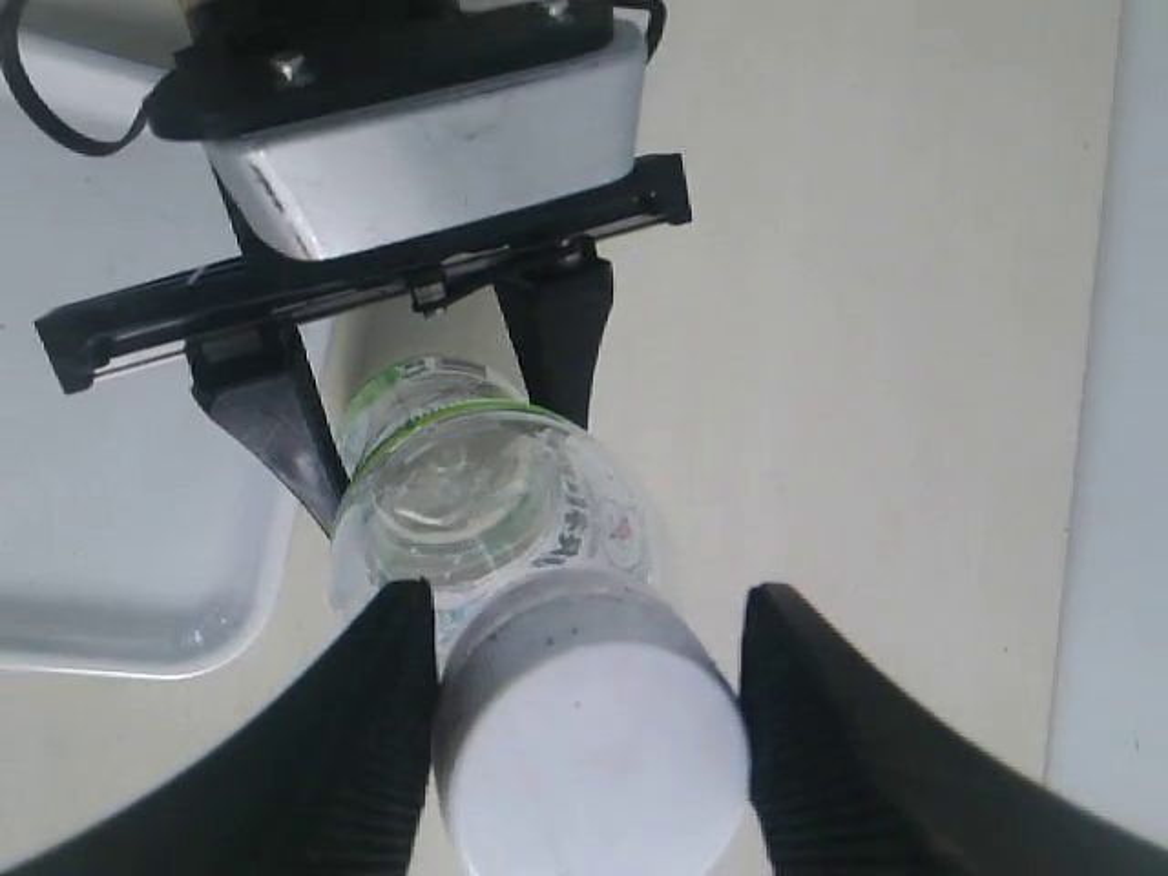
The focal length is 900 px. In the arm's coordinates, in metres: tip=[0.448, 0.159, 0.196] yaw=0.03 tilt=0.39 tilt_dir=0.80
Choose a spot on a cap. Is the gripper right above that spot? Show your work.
Cap: at (594, 741)
Where the gripper would land: (403, 437)
Gap right in the picture ≈ -0.006 m (as if seen from straight overhead; perspective puts the point's pixel right of the landing spot)
Gap up in the picture ≈ -0.001 m
Picture right, in the arm's axes = (cos(yaw), sin(yaw)) = (cos(0.03), sin(0.03)) = (1.000, 0.030)
Picture up, in the arm's axes = (-sin(yaw), cos(yaw)) = (-0.030, 1.000)
Move = gap right × picture right + gap up × picture up = -0.006 × (1.000, 0.030) + (-0.001) × (-0.030, 1.000) = (-0.006, -0.001) m
Target = tip + move = (0.448, 0.159) + (-0.006, -0.001) = (0.442, 0.158) m
Distance to move = √((-0.006)² + (-0.001)²) = 0.006 m
Lined up (within 0.02 m)? 0.006 < 0.02, so yes
